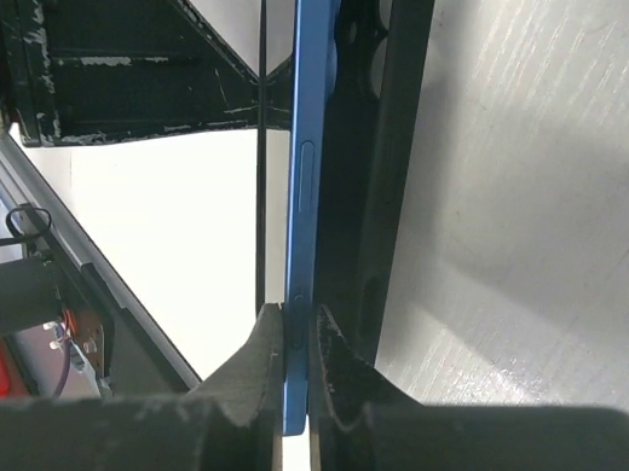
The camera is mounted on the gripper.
From where the picture was taken, the spot at pixel (x=478, y=291) is about five inches away.
Going straight from the spot at pixel (x=188, y=455) to the spot at pixel (x=466, y=265) covers five inches.
Seen from the camera, of the spot at pixel (x=466, y=265) and the spot at pixel (x=230, y=195) the further one is the spot at pixel (x=230, y=195).
Looking through the camera, the spot at pixel (x=598, y=331) is about five inches away.
Looking at the spot at pixel (x=7, y=155) and the spot at pixel (x=188, y=455), what sits nearer the lens is the spot at pixel (x=188, y=455).
Going straight from the spot at pixel (x=478, y=291) to the spot at pixel (x=465, y=89) covers two inches.
